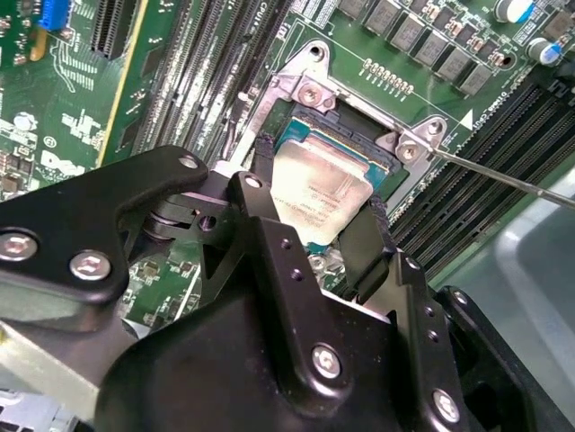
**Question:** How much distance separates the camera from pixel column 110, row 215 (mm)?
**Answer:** 73 millimeters

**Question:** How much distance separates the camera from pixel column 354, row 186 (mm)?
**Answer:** 144 millimeters

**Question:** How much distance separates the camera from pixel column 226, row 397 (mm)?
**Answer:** 55 millimeters

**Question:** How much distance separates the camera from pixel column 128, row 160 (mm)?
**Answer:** 91 millimeters

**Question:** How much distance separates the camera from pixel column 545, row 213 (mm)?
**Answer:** 159 millimeters

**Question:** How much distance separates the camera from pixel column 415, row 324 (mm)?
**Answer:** 85 millimeters

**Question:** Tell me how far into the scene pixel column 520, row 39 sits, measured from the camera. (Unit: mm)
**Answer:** 124 millimeters

